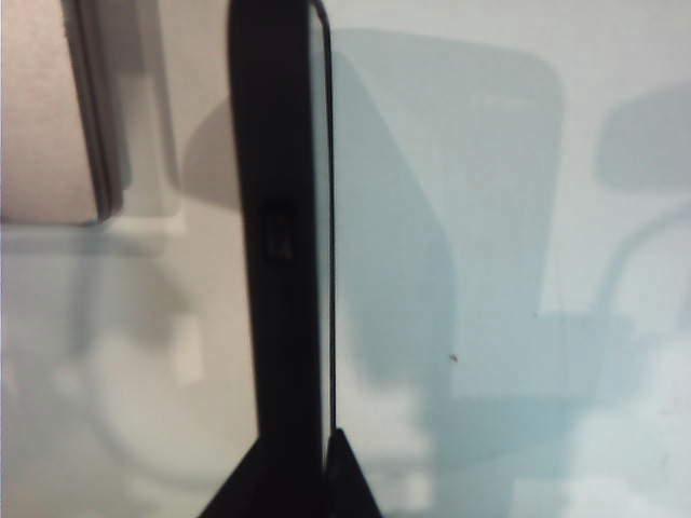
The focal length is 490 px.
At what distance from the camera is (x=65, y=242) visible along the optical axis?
0.512 ft

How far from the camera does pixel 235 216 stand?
0.150 metres

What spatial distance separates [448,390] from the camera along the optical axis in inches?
6.58

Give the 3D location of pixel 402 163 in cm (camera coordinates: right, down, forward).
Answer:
(1.5, -2.7, 14.2)

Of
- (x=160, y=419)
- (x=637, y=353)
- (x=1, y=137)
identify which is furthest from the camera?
(x=160, y=419)

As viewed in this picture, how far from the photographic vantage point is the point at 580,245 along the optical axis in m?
0.147

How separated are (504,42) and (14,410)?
205 millimetres

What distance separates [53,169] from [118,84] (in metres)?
0.030

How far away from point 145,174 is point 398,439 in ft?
0.402

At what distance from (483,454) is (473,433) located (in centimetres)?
1.0

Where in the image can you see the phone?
(283, 227)

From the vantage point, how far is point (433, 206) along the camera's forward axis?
0.146 meters

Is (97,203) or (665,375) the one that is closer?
(97,203)

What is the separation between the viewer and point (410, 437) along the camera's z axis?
175mm

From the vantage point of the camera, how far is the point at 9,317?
0.167 m

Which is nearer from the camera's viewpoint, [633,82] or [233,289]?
[633,82]

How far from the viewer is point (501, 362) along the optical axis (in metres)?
0.162

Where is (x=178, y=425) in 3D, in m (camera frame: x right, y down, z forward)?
(-0.063, 0.061, 0.179)
